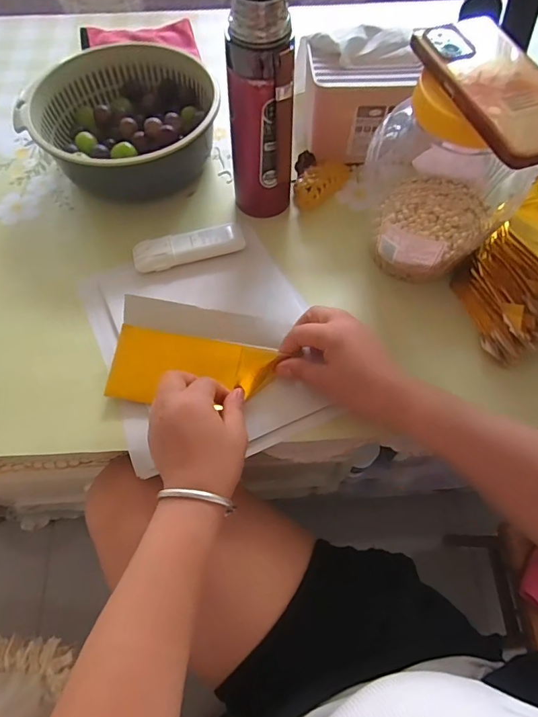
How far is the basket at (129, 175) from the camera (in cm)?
56.6
